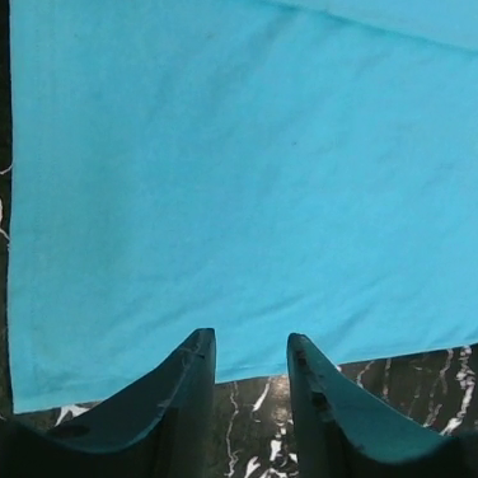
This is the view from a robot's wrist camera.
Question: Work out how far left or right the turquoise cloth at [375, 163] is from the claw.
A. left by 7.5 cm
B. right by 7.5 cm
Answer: B

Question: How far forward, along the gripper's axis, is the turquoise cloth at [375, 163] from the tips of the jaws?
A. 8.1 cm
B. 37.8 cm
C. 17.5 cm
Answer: C

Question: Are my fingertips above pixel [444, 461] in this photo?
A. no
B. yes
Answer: B

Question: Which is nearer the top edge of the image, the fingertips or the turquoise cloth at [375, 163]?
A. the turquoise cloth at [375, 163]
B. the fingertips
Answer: A

